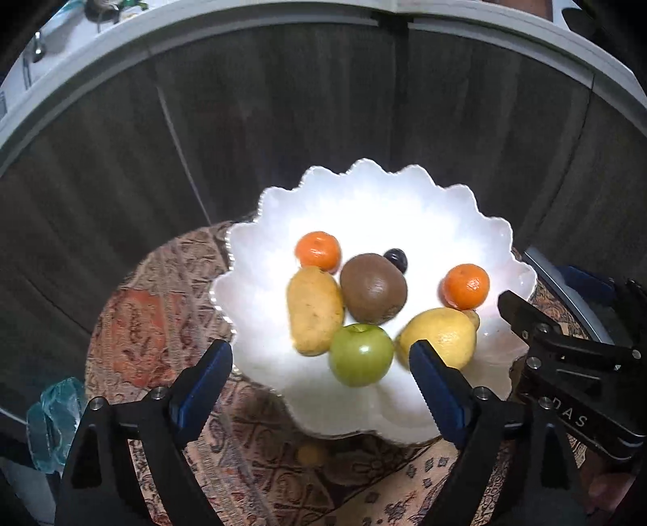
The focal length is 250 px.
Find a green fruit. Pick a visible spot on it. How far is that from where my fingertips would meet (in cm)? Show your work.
Where the fingertips would meet: pixel (320, 339), depth ≈ 13.1 cm
Green fruit: pixel (360, 355), depth ≈ 16.1 cm
Ahead = object depth - fingertip depth = 16.1 - 13.1 = 3.0 cm
Right of the fingertips ≈ 2.7 cm
Down from the fingertips ≈ 2.0 cm
Total distance = √(ahead² + right² + down²) = √(3.0² + 2.7² + 2.0²) = 4.5 cm
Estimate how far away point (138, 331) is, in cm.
22.7
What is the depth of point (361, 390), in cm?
18.0
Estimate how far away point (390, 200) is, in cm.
27.8
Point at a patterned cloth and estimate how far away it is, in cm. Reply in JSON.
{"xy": [158, 322], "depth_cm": 23.4}
